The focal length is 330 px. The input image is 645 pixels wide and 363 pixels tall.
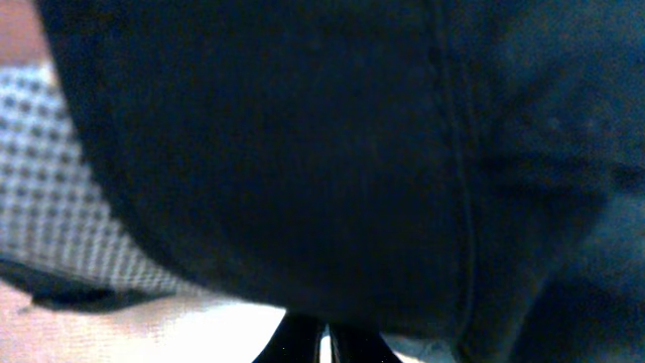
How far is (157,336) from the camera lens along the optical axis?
0.302 ft

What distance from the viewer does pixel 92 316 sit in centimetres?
8.7

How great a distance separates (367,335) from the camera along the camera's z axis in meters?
0.065

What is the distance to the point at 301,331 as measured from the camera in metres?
0.067

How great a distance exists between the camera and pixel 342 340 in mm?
65
